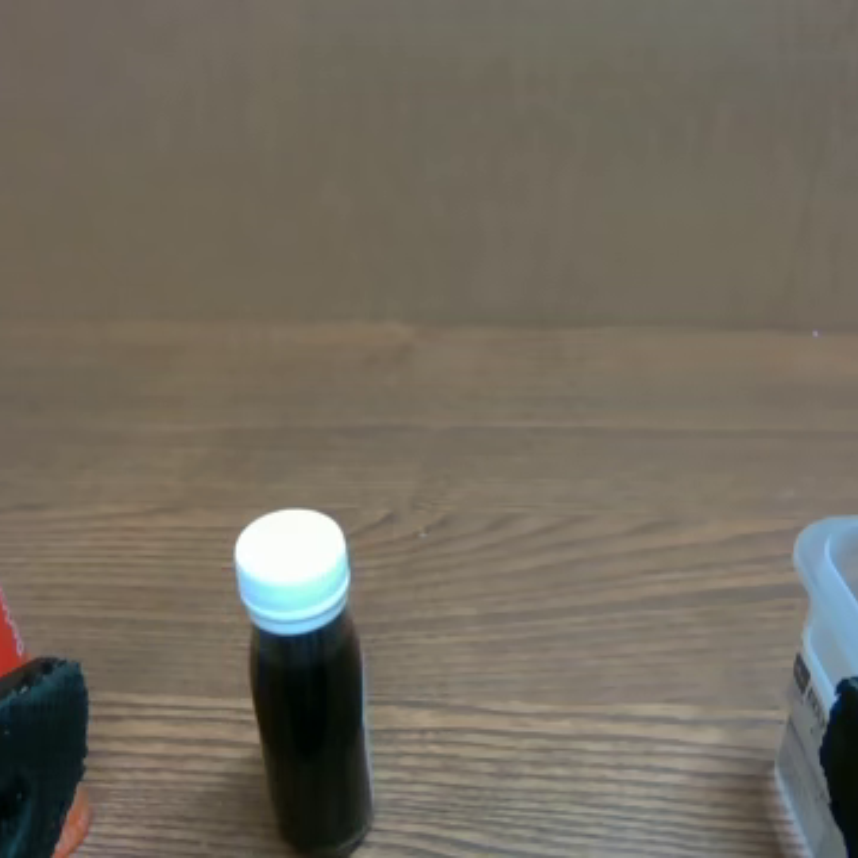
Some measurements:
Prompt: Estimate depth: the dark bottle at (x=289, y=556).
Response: I'd say 8.0 inches.

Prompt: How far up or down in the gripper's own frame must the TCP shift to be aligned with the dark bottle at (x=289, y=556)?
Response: Go 1.8 inches down.

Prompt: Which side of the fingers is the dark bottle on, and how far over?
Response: 1.7 inches left, more or less.

